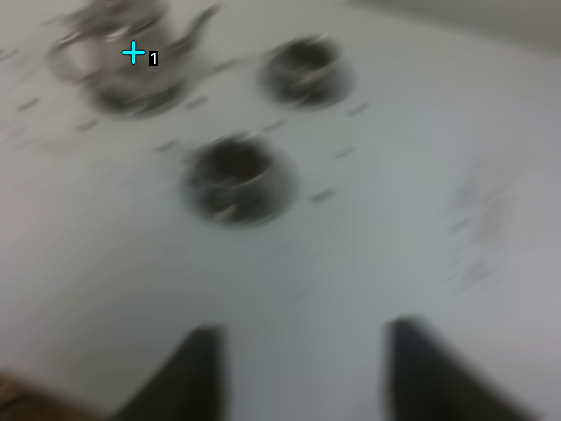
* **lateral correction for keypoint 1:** Left.
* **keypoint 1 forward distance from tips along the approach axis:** 42cm.
